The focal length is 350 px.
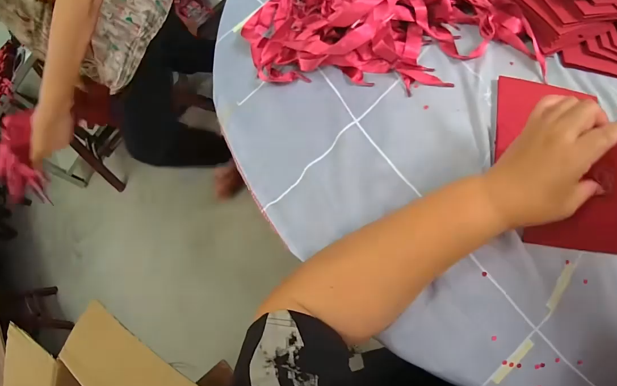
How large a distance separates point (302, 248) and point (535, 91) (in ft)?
1.108

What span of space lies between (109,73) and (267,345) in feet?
2.590

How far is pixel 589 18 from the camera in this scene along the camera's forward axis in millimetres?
298

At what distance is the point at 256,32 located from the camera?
1.593 feet

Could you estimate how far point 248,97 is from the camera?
475mm

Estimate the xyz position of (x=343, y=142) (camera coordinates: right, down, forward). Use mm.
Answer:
(40, -58, 406)

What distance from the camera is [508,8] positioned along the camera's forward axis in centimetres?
37.8

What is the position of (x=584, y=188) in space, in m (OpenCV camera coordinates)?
(0.229, -0.005, 0.226)

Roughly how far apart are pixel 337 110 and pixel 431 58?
0.145 meters

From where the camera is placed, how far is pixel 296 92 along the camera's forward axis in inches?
17.83

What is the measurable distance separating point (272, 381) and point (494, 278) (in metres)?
0.239

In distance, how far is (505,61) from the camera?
381 millimetres

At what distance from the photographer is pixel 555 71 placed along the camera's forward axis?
1.162 feet

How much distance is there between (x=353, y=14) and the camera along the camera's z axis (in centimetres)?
39.4

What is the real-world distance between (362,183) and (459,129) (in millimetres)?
129

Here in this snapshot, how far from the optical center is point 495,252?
31.7 cm

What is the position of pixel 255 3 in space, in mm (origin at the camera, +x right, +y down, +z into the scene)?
(-107, -333, 555)
